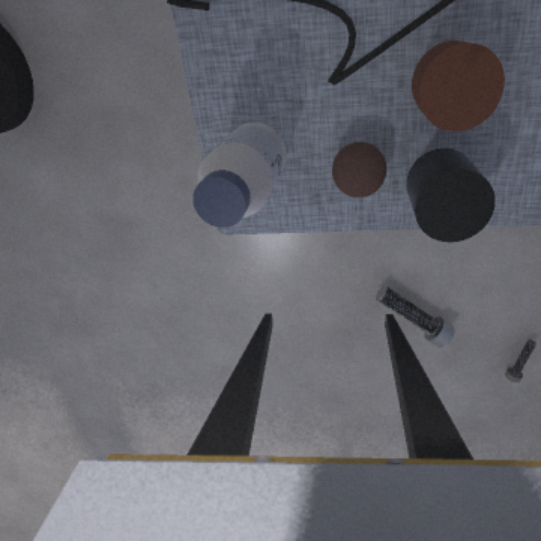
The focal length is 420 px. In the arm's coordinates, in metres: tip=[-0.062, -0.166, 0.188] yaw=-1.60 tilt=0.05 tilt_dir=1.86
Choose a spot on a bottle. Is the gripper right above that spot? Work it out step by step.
Bottle: pixel (239, 175)
Going straight down, the gripper lands at: (339, 183)
Offset right in the picture ≈ -0.055 m
Offset up in the picture ≈ 0.035 m
Picture right, in the arm's axes = (cos(yaw), sin(yaw)) = (cos(-1.60), sin(-1.60)) = (-0.029, -1.000)
Picture up, in the arm's axes = (-sin(yaw), cos(yaw)) = (1.000, -0.029)
Move = offset right × picture right + offset up × picture up = -0.055 × (-0.029, -1.000) + 0.035 × (1.000, -0.029) = (0.037, 0.054) m
New position = tip + move = (-0.062, -0.166) + (0.037, 0.054) = (-0.025, -0.112) m
Distance to move = √(0.037² + 0.054²) = 0.065 m
Lined up (within 0.02 m)? 0.065 ≥ 0.02, so no
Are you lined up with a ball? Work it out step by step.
Ball: pixel (359, 170)
Going straight down, the gripper lands at: (339, 183)
Offset right in the picture ≈ 0.014 m
Offset up in the picture ≈ 0.023 m
Picture right, in the arm's axes = (cos(yaw), sin(yaw)) = (cos(-1.60), sin(-1.60)) = (-0.029, -1.000)
Picture up, in the arm's axes = (-sin(yaw), cos(yaw)) = (1.000, -0.029)
Move = offset right × picture right + offset up × picture up = 0.014 × (-0.029, -1.000) + 0.023 × (1.000, -0.029) = (0.023, -0.015) m
New position = tip + move = (-0.062, -0.166) + (0.023, -0.015) = (-0.039, -0.181) m
Distance to move = √(0.023² + (-0.015)²) = 0.027 m
Lined up (within 0.02 m)? 0.027 ≥ 0.02, so no
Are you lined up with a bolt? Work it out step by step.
Bolt: pixel (418, 316)
Going straight down, the gripper lands at: (339, 183)
Offset right in the picture ≈ 0.072 m
Offset up in the picture ≈ -0.114 m
Picture right, in the arm's axes = (cos(yaw), sin(yaw)) = (cos(-1.60), sin(-1.60)) = (-0.029, -1.000)
Picture up, in the arm's axes = (-sin(yaw), cos(yaw)) = (1.000, -0.029)
Move = offset right × picture right + offset up × picture up = 0.072 × (-0.029, -1.000) + (-0.114) × (1.000, -0.029) = (-0.116, -0.069) m
New position = tip + move = (-0.062, -0.166) + (-0.116, -0.069) = (-0.178, -0.235) m
Distance to move = √((-0.116)² + (-0.069)²) = 0.135 m
Lined up (within 0.02 m)? 0.135 ≥ 0.02, so no
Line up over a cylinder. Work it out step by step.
Cylinder: pixel (450, 196)
Going straight down, the gripper lands at: (339, 183)
Offset right in the picture ≈ 0.074 m
Offset up in the picture ≈ 0.011 m (measured in the arm's xy plane; from this camera angle, the point appears below the landing spot)
Picture right, in the arm's axes = (cos(yaw), sin(yaw)) = (cos(-1.60), sin(-1.60)) = (-0.029, -1.000)
Picture up, in the arm's axes = (-sin(yaw), cos(yaw)) = (1.000, -0.029)
Move = offset right × picture right + offset up × picture up = 0.074 × (-0.029, -1.000) + 0.011 × (1.000, -0.029) = (0.009, -0.074) m
New position = tip + move = (-0.062, -0.166) + (0.009, -0.074) = (-0.053, -0.240) m
Distance to move = √(0.009² + (-0.074)²) = 0.075 m
Already lined up (within 0.02 m)? 0.075 ≥ 0.02, so no
